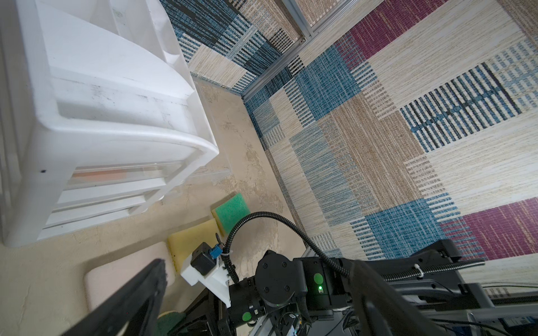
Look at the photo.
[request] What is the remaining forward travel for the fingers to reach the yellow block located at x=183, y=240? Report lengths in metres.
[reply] 0.212 metres
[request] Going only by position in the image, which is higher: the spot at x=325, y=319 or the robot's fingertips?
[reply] the robot's fingertips
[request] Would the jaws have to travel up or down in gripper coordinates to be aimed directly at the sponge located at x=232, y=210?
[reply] down
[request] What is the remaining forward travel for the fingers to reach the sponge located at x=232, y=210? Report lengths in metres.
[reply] 0.351 metres
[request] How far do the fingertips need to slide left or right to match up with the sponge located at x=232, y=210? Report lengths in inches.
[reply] 3.0 inches left
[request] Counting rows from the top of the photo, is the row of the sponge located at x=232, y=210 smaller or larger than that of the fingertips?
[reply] smaller
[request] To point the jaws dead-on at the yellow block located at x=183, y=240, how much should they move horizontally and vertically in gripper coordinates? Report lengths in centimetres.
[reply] 15.5 centimetres left and 21.7 centimetres down
